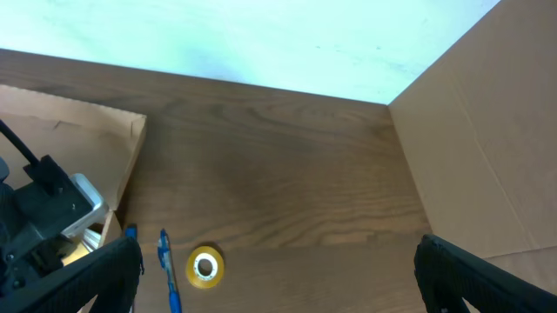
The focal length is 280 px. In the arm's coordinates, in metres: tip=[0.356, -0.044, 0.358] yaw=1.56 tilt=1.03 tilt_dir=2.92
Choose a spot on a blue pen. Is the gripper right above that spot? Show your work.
Blue pen: pixel (163, 250)
Spot straight below the gripper: below the picture
Offset right in the picture ≈ -0.053 m
Offset up in the picture ≈ 0.078 m
Picture right, in the arm's axes = (cos(yaw), sin(yaw)) = (cos(1.56), sin(1.56)) = (0.011, 1.000)
Picture up, in the arm's axes = (-sin(yaw), cos(yaw)) = (-1.000, 0.011)
Move = offset right · picture right + offset up · picture up = -0.053 · (0.011, 1.000) + 0.078 · (-1.000, 0.011) = (-0.079, -0.052) m
Goal = tip + move = (0.356, -0.044) + (-0.079, -0.052) = (0.277, -0.096) m
Length of the move = √((-0.079)² + (-0.052)²) = 0.095 m
Lined up (within 0.02 m)? 0.095 ≥ 0.02, so no
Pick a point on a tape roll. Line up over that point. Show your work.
Tape roll: pixel (205, 278)
Spot straight below the gripper: below the picture
Offset right in the picture ≈ 0.013 m
Offset up in the picture ≈ 0.044 m
Picture right, in the arm's axes = (cos(yaw), sin(yaw)) = (cos(1.56), sin(1.56)) = (0.011, 1.000)
Picture up, in the arm's axes = (-sin(yaw), cos(yaw)) = (-1.000, 0.011)
Move = offset right · picture right + offset up · picture up = 0.013 · (0.011, 1.000) + 0.044 · (-1.000, 0.011) = (-0.044, 0.013) m
Goal = tip + move = (0.356, -0.044) + (-0.044, 0.013) = (0.312, -0.031) m
Length of the move = √((-0.044)² + 0.013²) = 0.046 m
Lined up before the move (within 0.02 m)? 0.046 ≥ 0.02, so no
